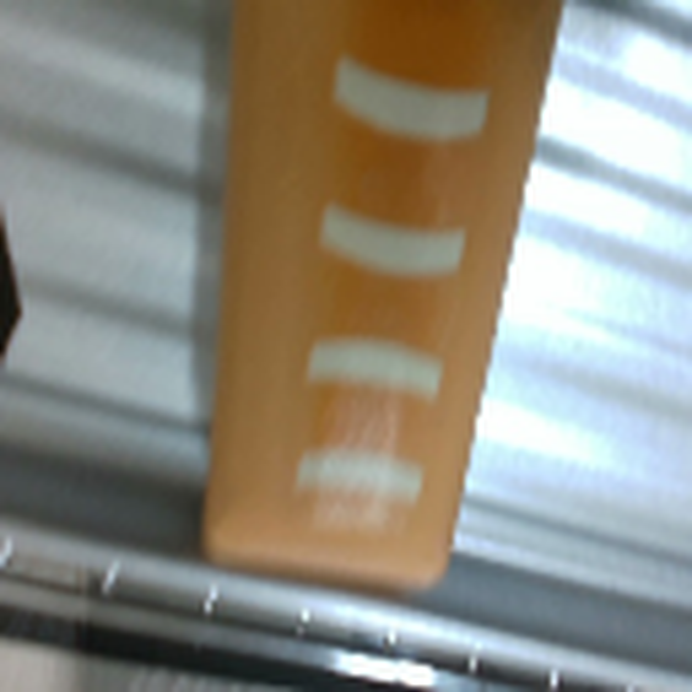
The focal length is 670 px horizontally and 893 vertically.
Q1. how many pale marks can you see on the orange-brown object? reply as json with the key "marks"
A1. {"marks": 4}

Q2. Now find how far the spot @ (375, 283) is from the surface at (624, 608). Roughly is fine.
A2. 10 centimeters.

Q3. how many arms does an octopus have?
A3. eight arms

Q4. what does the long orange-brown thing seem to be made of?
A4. it looks like smooth plastic or painted wood, but it's hard to be sure.

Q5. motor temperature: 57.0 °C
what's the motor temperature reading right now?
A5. 57.0 °C

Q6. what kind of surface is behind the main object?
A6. shiny, ridged metal

